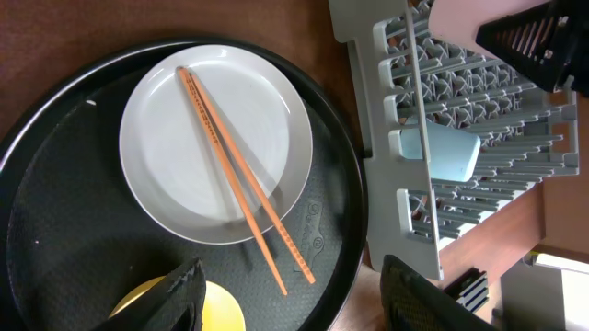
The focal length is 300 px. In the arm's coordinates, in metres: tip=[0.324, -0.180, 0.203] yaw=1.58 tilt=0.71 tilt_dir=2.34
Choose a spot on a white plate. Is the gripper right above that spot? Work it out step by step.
White plate: at (248, 119)
Spot straight below the gripper: (173, 203)
Offset right in the image ≈ 0.073 m
Offset up in the image ≈ 0.083 m
Image right, in the arm's axes = (cos(yaw), sin(yaw)) = (cos(1.58), sin(1.58)) = (-0.009, 1.000)
Image up, in the arm's axes = (-sin(yaw), cos(yaw)) = (-1.000, -0.009)
Move = offset right × image right + offset up × image up = 0.073 × (-0.009, 1.000) + 0.083 × (-1.000, -0.009) = (-0.084, 0.072) m
New position = tip + move = (0.324, -0.180) + (-0.084, 0.072) = (0.240, -0.108) m
Distance to move = √((-0.084)² + 0.072²) = 0.111 m
Lined up (within 0.02 m)? 0.111 ≥ 0.02, so no
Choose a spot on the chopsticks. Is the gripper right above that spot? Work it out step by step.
Chopsticks: at (230, 171)
Spot straight below the gripper: (173, 203)
Offset right in the image ≈ 0.050 m
Offset up in the image ≈ 0.030 m
Image right, in the arm's axes = (cos(yaw), sin(yaw)) = (cos(1.58), sin(1.58)) = (-0.009, 1.000)
Image up, in the arm's axes = (-sin(yaw), cos(yaw)) = (-1.000, -0.009)
Move = offset right × image right + offset up × image up = 0.050 × (-0.009, 1.000) + 0.030 × (-1.000, -0.009) = (-0.030, 0.050) m
New position = tip + move = (0.324, -0.180) + (-0.030, 0.050) = (0.294, -0.130) m
Distance to move = √((-0.030)² + 0.050²) = 0.058 m
Lined up (within 0.02 m)? 0.058 ≥ 0.02, so no
